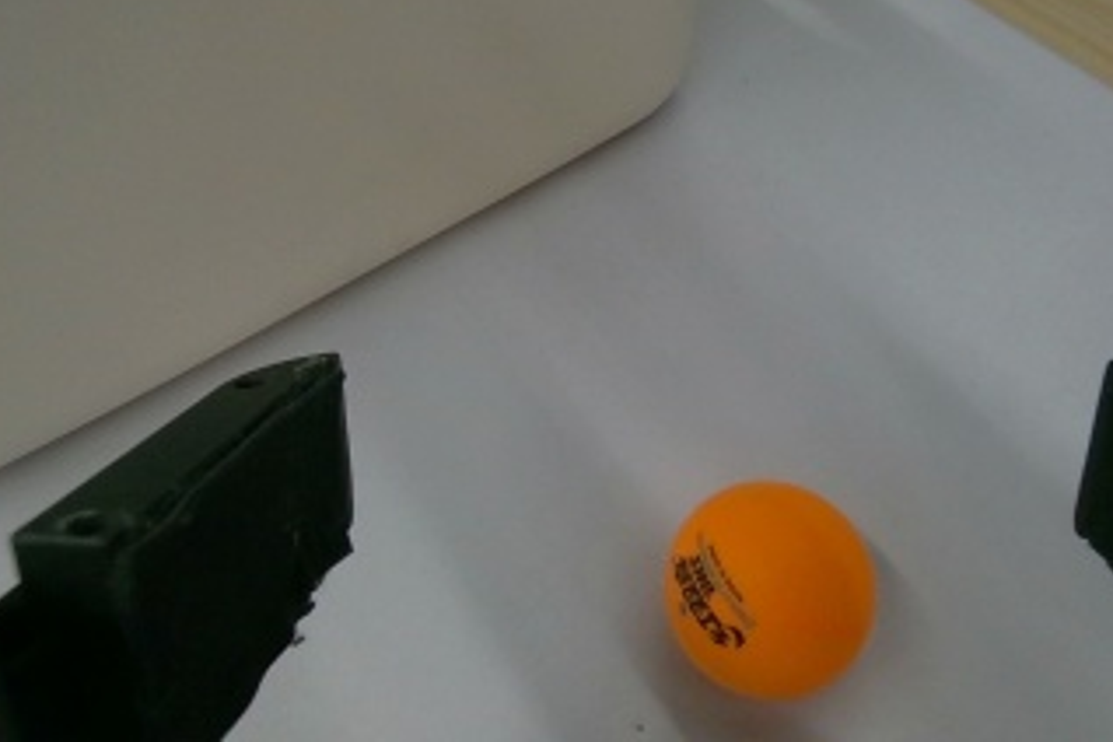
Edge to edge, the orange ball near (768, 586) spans 3.8 cm.
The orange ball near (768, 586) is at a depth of 13.2 cm.
